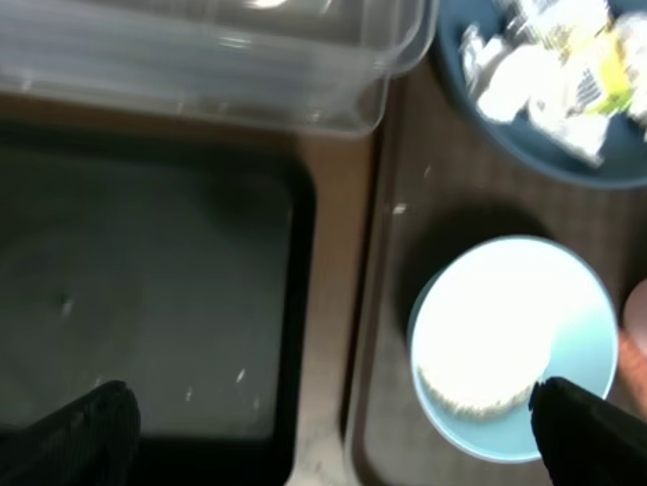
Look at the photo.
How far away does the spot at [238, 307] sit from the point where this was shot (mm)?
268

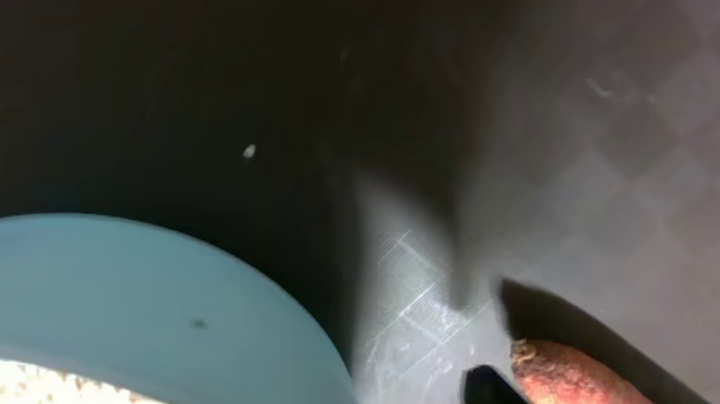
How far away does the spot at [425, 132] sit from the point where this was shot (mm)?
90

